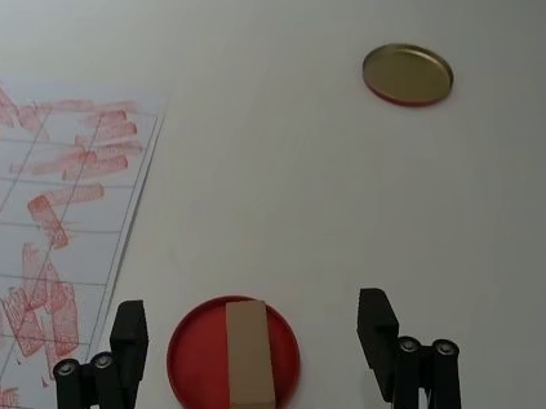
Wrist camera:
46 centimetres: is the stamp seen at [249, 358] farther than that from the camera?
nope
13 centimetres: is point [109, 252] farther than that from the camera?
yep
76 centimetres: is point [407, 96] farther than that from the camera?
nope
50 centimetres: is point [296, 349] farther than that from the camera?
nope
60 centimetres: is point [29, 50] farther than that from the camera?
nope
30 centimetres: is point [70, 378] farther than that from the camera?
nope
